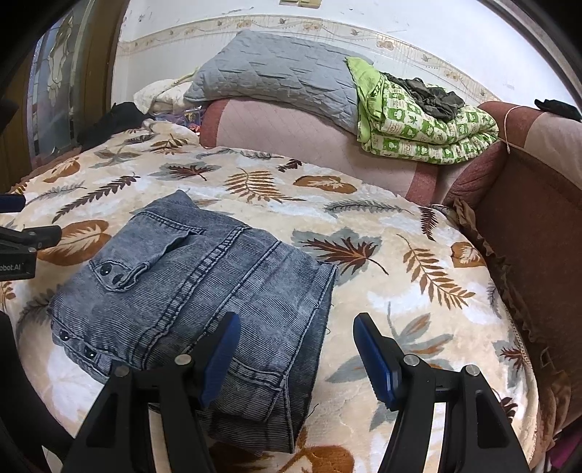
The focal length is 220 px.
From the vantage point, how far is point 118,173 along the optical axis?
376 mm

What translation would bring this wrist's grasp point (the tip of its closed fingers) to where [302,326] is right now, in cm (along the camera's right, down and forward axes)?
(0.5, 2.2, 5.3)

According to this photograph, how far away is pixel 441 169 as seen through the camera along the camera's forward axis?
23.03 inches

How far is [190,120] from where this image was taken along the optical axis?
61.5 centimetres

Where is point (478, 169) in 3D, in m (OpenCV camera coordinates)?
(0.585, -0.277, 0.493)

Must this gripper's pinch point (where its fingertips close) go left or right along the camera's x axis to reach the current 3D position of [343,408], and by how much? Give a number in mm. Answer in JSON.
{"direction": "right", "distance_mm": 39}

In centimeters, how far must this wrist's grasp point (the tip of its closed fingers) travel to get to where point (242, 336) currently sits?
5.0

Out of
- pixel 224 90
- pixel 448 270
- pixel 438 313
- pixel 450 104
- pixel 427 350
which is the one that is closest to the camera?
pixel 427 350

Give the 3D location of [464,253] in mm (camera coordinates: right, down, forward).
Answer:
(388, -9, 406)

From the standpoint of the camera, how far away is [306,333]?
183 millimetres

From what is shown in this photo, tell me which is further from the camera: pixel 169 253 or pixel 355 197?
pixel 355 197

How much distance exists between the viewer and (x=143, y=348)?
104 mm

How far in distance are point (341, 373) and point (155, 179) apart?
0.47 metres

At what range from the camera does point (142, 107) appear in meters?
0.57

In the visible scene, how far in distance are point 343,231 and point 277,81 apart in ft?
1.66

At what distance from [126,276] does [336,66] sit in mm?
755

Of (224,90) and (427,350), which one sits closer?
(427,350)

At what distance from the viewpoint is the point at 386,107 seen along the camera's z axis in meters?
0.43

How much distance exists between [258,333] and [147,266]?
0.11 metres

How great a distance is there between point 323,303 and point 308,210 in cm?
21.9

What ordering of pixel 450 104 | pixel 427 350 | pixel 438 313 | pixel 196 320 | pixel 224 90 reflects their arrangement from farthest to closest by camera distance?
1. pixel 224 90
2. pixel 450 104
3. pixel 438 313
4. pixel 427 350
5. pixel 196 320

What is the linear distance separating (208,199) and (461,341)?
1.500 feet

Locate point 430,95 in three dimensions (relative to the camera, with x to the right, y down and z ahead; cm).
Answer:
(39.9, -47.5, 44.0)

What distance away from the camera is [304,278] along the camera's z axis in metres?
0.22

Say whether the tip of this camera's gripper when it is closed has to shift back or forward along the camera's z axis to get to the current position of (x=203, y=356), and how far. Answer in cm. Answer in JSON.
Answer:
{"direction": "back", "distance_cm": 5.4}

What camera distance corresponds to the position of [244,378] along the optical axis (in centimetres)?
13.0

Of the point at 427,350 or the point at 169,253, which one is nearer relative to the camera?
the point at 169,253
